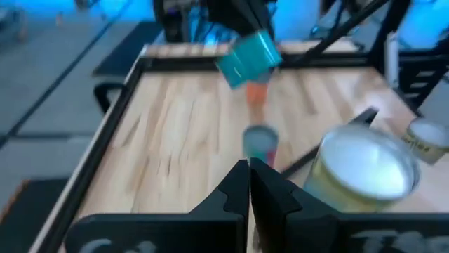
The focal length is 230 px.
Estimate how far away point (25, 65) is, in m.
2.553
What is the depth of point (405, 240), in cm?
3.6
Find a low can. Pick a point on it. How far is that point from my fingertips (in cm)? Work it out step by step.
Where the fingertips would meet: pixel (247, 168), depth ~ 11.0 cm
Low can: pixel (261, 139), depth ~ 40.8 cm
Ahead = object depth - fingertip depth = 40.8 - 11.0 = 29.8 cm
Right of the fingertips ~ 5.2 cm
Down from the fingertips ~ 0.0 cm
Straight-line distance = sqrt(ahead**2 + right**2 + down**2) = sqrt(29.8**2 + 5.2**2 + 0.0**2) = 30.3 cm
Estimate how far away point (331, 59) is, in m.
0.730
